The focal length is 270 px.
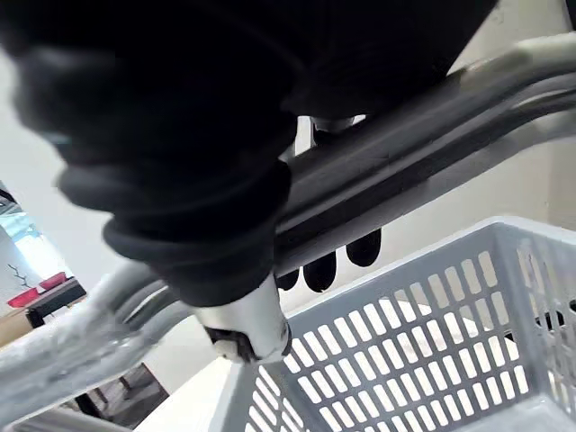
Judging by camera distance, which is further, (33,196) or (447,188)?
(33,196)

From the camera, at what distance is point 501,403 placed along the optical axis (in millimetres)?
255

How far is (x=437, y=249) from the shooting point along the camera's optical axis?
23.1 cm

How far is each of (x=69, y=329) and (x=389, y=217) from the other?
0.348ft

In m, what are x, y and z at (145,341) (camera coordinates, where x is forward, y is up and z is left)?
(0.090, -0.038, 0.045)

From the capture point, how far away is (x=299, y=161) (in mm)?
75

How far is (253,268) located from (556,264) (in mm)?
230

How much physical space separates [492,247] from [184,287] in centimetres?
25.8

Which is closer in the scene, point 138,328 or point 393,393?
point 138,328

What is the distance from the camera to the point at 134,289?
0.267 feet

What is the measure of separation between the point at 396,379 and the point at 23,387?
0.29 m

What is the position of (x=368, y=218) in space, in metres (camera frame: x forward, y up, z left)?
(0.082, 0.003, -0.026)

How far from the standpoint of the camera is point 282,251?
87 millimetres

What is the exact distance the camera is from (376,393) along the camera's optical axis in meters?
0.29

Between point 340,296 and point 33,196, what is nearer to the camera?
point 340,296

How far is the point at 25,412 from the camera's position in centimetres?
8.1

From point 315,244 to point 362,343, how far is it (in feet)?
0.74

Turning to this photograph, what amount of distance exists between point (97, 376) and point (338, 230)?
93 millimetres

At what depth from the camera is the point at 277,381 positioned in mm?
268

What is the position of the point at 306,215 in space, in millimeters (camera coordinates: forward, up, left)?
(82, 4, -8)

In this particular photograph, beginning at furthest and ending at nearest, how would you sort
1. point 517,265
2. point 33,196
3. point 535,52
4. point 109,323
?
point 33,196 > point 517,265 > point 109,323 > point 535,52

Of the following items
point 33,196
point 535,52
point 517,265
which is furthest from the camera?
point 33,196

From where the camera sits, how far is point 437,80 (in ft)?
0.22
